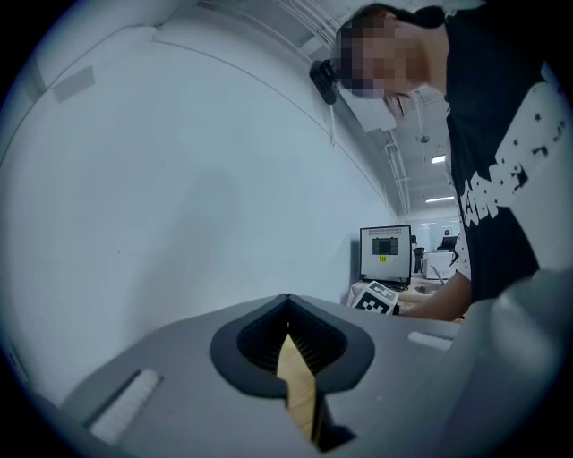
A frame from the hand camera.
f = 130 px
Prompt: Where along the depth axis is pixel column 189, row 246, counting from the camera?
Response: 39.6 cm.

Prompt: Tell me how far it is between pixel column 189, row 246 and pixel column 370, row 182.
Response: Just about 250.0 cm.

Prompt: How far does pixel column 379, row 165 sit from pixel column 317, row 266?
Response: Best guess: 359.7 cm.

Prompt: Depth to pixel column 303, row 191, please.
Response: Looks like 80.7 cm.

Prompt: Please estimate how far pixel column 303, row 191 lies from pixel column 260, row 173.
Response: Just about 30.2 cm.

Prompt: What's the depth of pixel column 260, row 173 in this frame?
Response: Approximately 61.3 cm.

